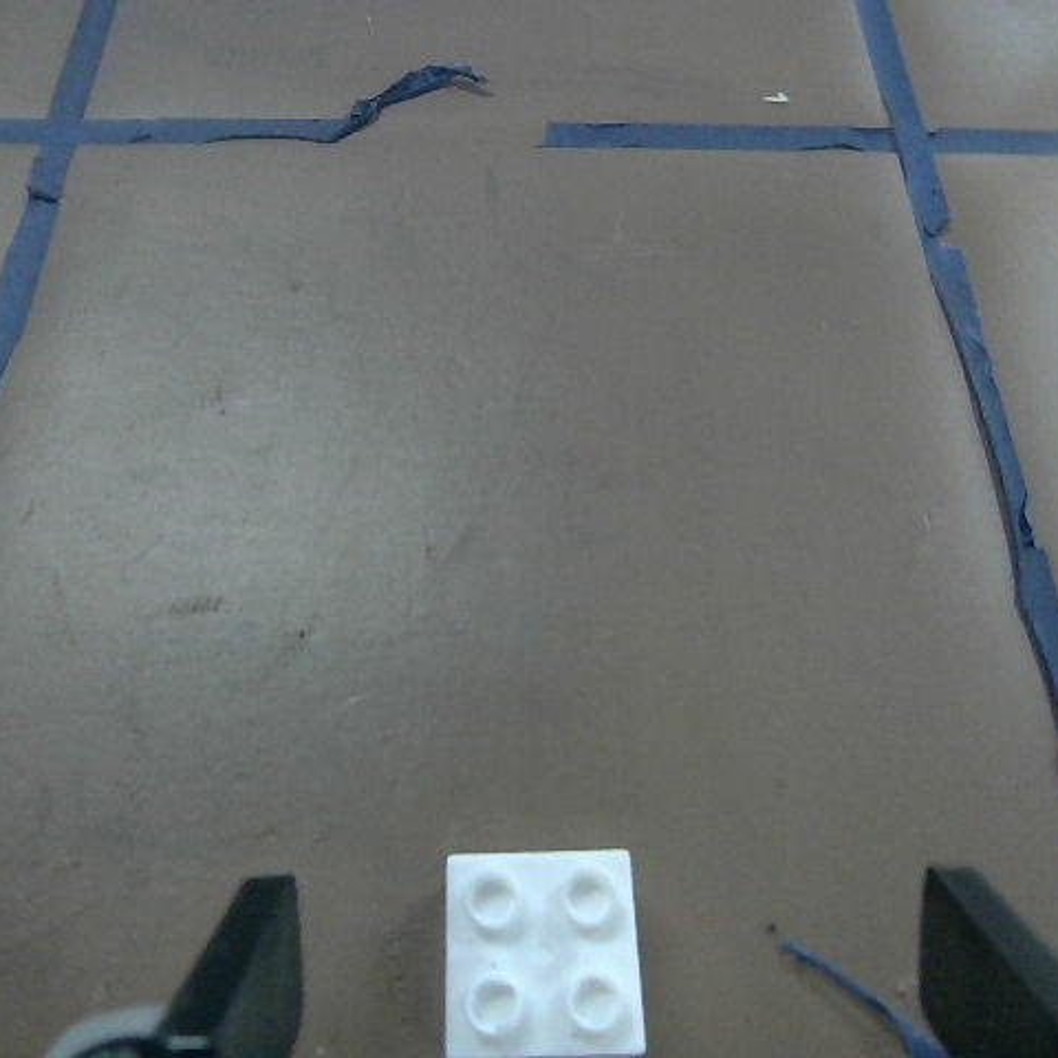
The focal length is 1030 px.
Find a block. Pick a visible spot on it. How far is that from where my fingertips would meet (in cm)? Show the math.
Where the fingertips would meet: pixel (604, 898), depth ≈ 16.0 cm
Block: pixel (541, 924), depth ≈ 17.0 cm
Ahead = object depth - fingertip depth = 17.0 - 16.0 = 1.0 cm
Right of the fingertips ≈ -1.0 cm
Down from the fingertips ≈ 0.8 cm
Distance = √(ahead² + right² + down²) = √(1.0² + (-1.0)² + 0.8²) = 1.6 cm
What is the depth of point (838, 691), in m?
0.21
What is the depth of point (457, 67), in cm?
30.1
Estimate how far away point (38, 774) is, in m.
0.20
